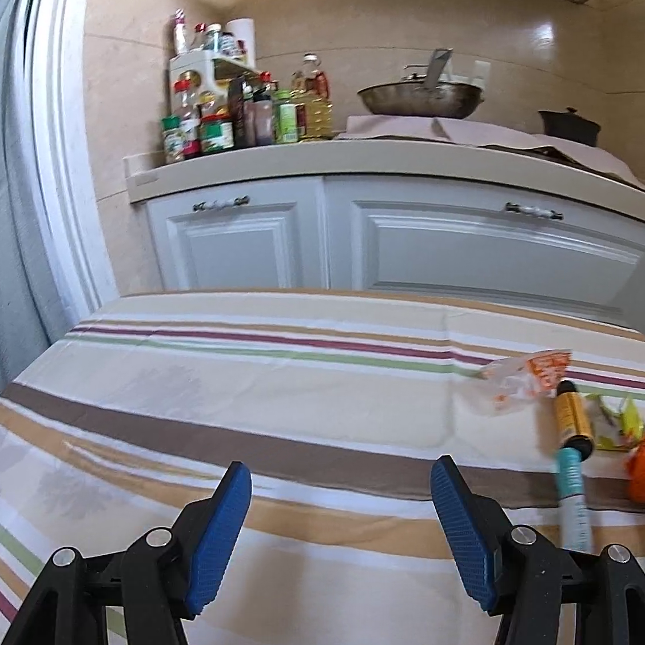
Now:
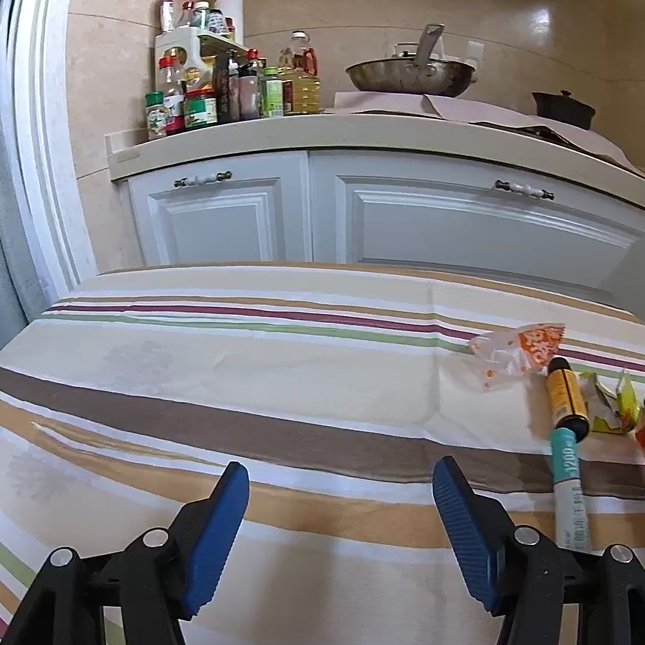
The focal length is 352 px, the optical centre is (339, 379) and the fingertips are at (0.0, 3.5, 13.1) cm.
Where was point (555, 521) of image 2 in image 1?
[560, 533]
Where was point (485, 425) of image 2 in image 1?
[496, 446]
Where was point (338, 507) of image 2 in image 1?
[358, 522]
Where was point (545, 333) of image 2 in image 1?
[553, 359]
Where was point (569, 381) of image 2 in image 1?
[575, 403]
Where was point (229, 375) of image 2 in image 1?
[255, 400]
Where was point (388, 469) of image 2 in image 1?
[406, 488]
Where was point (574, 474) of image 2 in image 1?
[579, 490]
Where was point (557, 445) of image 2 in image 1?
[563, 464]
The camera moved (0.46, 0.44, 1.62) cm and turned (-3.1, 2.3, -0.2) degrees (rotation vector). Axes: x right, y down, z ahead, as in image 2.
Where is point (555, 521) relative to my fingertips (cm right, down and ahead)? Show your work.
Match in image 1: (560, 533)
Lens distortion: too large to triangulate
Depth ≈ 14.4 cm
Right of the camera ≈ 11.0 cm
Down from the camera ≈ 7.3 cm
From the fingertips = (right, down, depth) - fingertips = (11.0, 7.3, 14.4) - (0.0, 3.5, 13.1) = (11.0, 3.8, 1.3) cm
Would closing now pinch that exact spot? no
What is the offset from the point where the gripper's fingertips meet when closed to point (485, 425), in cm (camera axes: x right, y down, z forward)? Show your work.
Match in image 1: (496, 446)
Lens distortion: too large to triangulate
Depth ≈ 19.7 cm
Right of the camera ≈ 8.7 cm
Down from the camera ≈ 2.8 cm
From the fingertips = (right, down, depth) - fingertips = (8.7, 2.8, 19.7) - (0.0, 3.5, 13.1) = (8.7, -0.7, 6.6) cm
Would closing now pinch that exact spot? no
